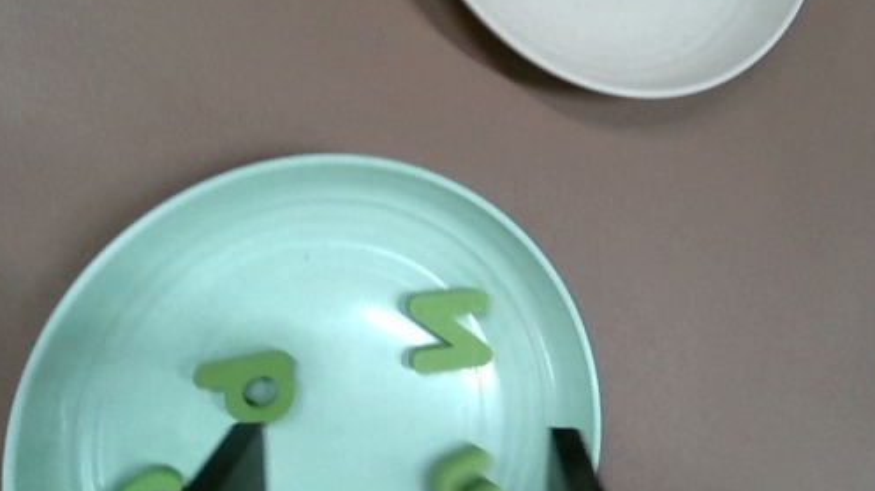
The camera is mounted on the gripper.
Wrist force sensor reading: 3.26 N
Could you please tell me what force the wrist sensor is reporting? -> The wrist sensor is reporting a force of 3.26 N.
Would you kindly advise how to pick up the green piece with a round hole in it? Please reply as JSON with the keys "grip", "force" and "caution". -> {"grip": "close the fingers on opposite outer edges of the piece", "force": "gentle", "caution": "avoid pressing down on or scraping the dish beneath it"}
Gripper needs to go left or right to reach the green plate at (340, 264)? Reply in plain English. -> Looks like left.
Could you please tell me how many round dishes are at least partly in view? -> Two dishes
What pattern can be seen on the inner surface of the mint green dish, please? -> Faint concentric rings
